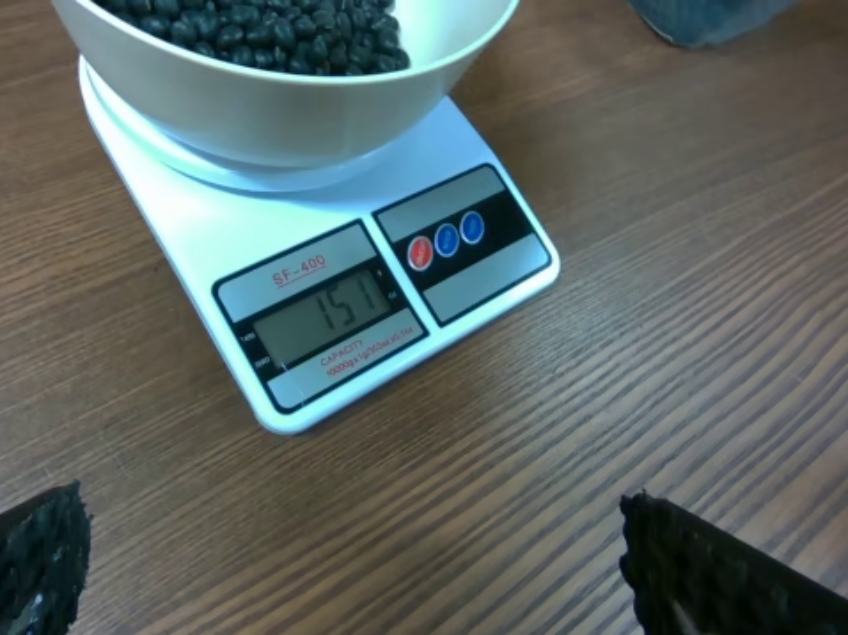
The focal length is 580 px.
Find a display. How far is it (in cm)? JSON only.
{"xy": [321, 318], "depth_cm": 22.0}
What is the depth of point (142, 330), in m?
0.223
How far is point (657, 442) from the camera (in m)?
0.255
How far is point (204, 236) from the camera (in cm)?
21.7
